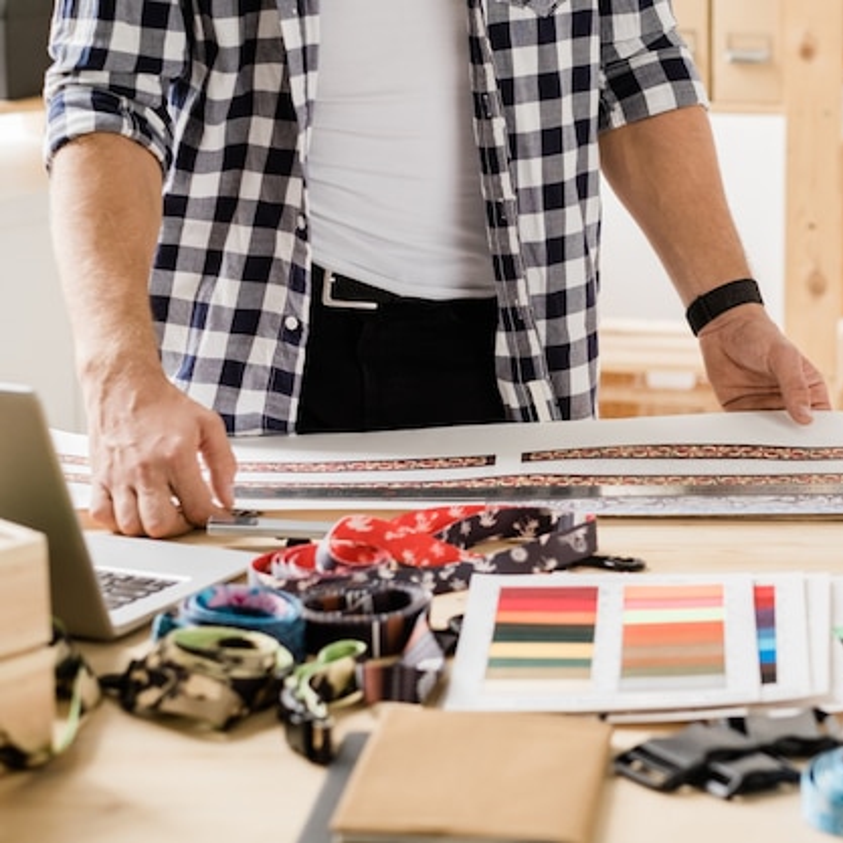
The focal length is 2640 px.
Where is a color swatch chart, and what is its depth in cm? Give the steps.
Position in the image: (639, 643)
Endpoints: (457, 651), (821, 635)
Apparent size = √((821 - 457)² + (651 - 635)²) = 364 px
Real size ≈ 22.6 cm
Depth = focal length × real size / apparent size = 2640 × 22.6 / 364 = 163.9 cm
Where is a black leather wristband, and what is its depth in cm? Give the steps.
Position in the image: (720, 302)
Endpoints: (686, 320), (759, 286)
Apparent size = √((759 - 686)² + (320 - 286)²) = 81 px
Real size ≈ 7.3 cm
Depth = focal length × real size / apparent size = 2640 × 7.3 / 81 = 237.9 cm
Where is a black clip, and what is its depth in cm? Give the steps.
Position in the image: (682, 757)
Endpoints: (615, 771), (748, 738)
Apparent size = √((748 - 615)² + (771 - 738)²) = 137 px
Real size ≈ 7.7 cm
Depth = focal length × real size / apparent size = 2640 × 7.7 / 137 = 148.4 cm
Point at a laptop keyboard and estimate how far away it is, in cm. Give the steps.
Position in the image: (130, 587)
Endpoints: (102, 587), (178, 581)
Apparent size = √((178 - 102)² + (587 - 581)²) = 76 px
Real size ≈ 5.2 cm
Depth = focal length × real size / apparent size = 2640 × 5.2 / 76 = 180.6 cm
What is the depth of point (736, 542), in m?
1.891
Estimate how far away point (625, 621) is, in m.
1.673
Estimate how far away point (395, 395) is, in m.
2.331
